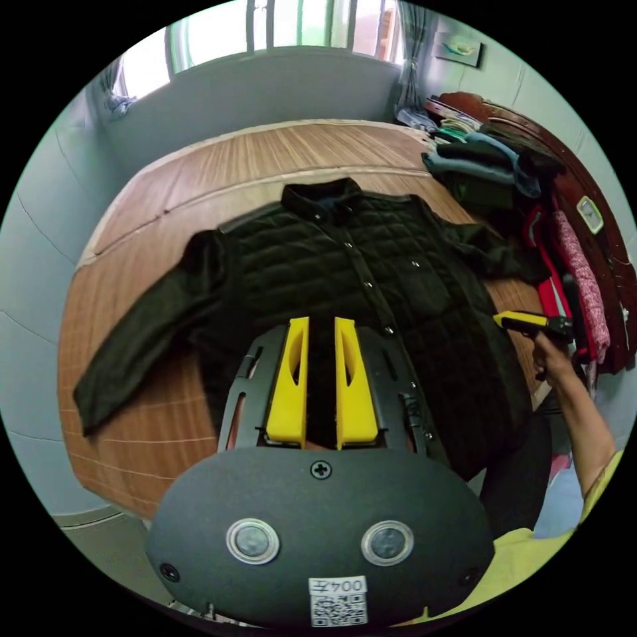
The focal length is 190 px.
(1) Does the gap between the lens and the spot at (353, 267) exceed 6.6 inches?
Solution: Yes
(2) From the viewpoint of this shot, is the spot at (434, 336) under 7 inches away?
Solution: No
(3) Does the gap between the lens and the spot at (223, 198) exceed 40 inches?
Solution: No
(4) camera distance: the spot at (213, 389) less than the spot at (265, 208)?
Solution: Yes
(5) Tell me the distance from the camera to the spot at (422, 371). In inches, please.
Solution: ~10.1 inches
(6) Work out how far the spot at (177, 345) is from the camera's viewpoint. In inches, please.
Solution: ~9.6 inches
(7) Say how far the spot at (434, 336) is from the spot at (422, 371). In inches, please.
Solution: ~2.6 inches
